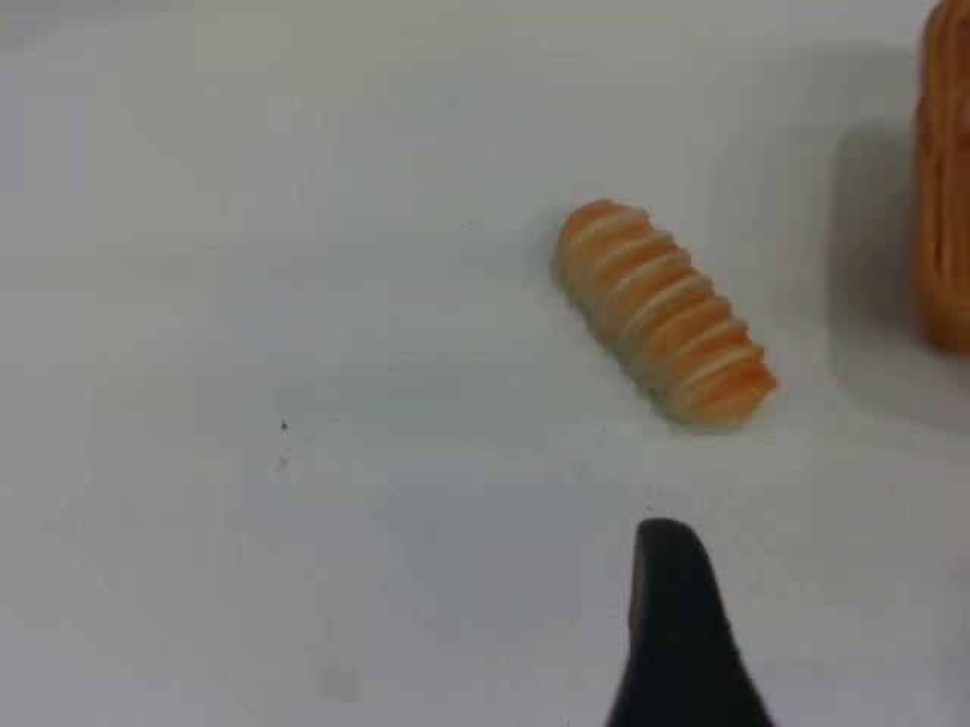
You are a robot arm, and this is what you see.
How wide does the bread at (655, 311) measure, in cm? 6.1cm.
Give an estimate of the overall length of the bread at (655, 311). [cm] 14.6cm.
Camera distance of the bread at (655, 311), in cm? 47.4cm.
